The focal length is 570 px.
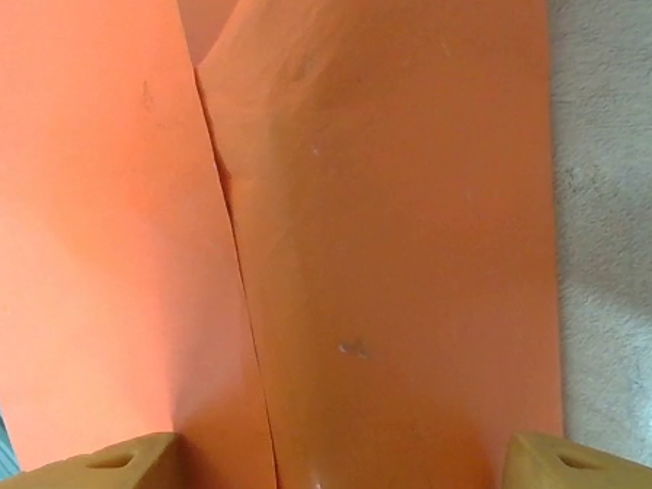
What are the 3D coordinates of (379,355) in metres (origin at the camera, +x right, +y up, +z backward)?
(0.007, -0.015, -0.078)

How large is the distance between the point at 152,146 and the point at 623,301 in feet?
0.289

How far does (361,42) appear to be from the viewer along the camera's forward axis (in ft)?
0.226

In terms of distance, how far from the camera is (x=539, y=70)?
95 millimetres

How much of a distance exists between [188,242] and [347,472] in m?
0.038

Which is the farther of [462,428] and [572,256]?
[572,256]

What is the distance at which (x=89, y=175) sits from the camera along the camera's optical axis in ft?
0.313

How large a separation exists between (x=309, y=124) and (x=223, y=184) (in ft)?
0.043

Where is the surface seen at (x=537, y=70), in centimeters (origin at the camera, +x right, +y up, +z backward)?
(3.6, 2.9, -9.5)

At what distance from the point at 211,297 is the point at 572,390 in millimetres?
83

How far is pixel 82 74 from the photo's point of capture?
0.089m

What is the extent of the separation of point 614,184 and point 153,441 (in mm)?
90

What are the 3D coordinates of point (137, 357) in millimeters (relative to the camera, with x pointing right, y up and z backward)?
(-32, -19, -98)

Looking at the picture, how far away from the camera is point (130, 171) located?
8.6 centimetres

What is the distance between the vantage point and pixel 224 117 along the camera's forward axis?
69mm

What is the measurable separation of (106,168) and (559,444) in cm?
8.1

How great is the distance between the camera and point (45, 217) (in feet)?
0.368

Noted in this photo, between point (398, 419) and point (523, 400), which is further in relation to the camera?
point (523, 400)

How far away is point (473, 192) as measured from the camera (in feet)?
0.285

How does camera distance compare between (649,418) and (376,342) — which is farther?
(649,418)

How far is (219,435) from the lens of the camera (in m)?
0.085
